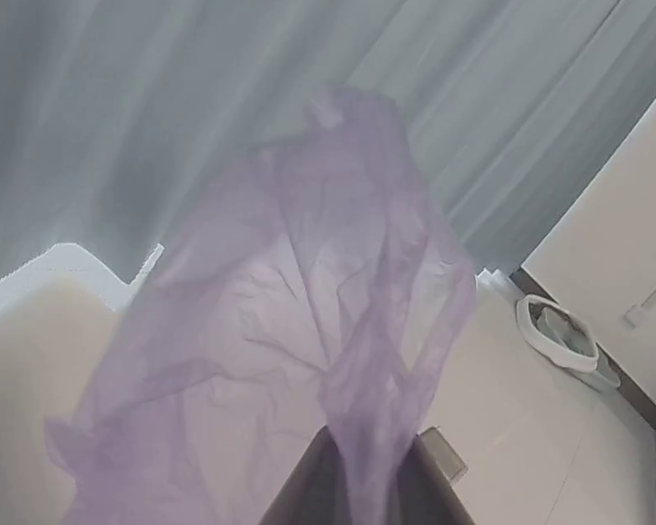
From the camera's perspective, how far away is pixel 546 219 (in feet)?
5.64

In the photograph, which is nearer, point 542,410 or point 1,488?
point 1,488

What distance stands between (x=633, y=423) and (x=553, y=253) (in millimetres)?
840

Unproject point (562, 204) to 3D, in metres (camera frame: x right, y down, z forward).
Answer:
(1.021, -0.233, 1.720)

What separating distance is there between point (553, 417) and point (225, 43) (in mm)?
1312

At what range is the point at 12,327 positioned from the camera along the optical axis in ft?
1.72

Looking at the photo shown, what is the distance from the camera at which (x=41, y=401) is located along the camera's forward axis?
48.6 cm

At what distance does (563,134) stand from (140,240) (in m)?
1.23

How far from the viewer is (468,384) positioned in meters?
1.11

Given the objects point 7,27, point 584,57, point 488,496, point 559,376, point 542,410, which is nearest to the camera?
point 7,27

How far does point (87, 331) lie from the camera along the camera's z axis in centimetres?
60.6

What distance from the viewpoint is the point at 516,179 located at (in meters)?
1.24

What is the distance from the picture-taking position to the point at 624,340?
168.3 centimetres

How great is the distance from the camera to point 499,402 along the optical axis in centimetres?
111.5

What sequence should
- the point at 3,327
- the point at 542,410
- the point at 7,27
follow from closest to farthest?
the point at 7,27 → the point at 3,327 → the point at 542,410

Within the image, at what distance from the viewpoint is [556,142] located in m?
1.22

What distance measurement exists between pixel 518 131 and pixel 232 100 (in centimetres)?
82.9

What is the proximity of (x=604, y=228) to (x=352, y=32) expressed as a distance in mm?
1691

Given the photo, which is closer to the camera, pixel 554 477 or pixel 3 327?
pixel 3 327

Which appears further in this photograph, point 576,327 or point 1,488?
point 576,327

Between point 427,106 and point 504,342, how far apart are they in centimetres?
98.4

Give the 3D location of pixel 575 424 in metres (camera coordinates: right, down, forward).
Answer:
(0.772, 0.537, 1.228)

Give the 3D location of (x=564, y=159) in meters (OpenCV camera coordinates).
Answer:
(0.830, -0.345, 1.357)
